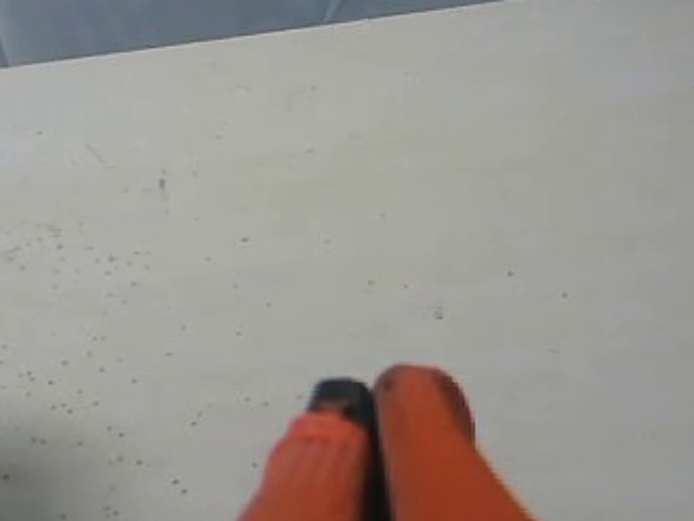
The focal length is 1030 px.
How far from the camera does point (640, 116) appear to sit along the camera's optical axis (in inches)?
21.23

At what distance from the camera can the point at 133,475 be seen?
374mm

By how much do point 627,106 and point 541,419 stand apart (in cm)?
23.8

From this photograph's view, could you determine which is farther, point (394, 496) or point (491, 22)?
point (491, 22)

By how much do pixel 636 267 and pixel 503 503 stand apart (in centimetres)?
36.3

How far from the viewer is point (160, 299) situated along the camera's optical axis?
454mm

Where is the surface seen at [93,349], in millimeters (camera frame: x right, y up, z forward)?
(-104, -36, 432)

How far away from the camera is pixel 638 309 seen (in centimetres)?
41.5

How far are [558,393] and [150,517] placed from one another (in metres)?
0.150

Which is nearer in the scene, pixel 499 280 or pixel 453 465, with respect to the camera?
pixel 453 465

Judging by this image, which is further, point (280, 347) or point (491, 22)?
point (491, 22)

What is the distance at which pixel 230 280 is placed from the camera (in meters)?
0.460

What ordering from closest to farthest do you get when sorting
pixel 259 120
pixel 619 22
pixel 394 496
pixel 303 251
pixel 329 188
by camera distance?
pixel 394 496 < pixel 303 251 < pixel 329 188 < pixel 259 120 < pixel 619 22

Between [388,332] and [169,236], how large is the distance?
5.14 inches

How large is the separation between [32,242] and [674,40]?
0.380 m

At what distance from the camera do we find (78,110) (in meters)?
0.613

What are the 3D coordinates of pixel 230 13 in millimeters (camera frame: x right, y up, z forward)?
(-91, 193, 799)

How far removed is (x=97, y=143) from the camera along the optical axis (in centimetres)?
57.6

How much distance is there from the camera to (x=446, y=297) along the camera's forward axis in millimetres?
434

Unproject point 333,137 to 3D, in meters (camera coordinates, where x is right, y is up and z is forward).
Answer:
(-0.007, 0.066, 0.555)

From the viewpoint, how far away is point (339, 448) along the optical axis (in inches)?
3.91

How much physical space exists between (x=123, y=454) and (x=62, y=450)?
0.078ft

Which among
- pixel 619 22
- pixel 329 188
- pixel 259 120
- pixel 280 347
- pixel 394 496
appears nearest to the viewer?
pixel 394 496
